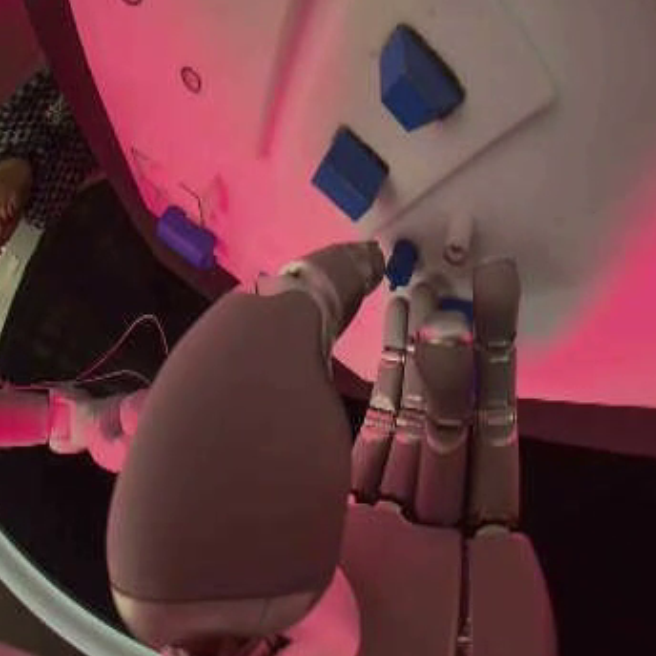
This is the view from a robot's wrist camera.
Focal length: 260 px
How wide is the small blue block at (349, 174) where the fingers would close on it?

20 mm

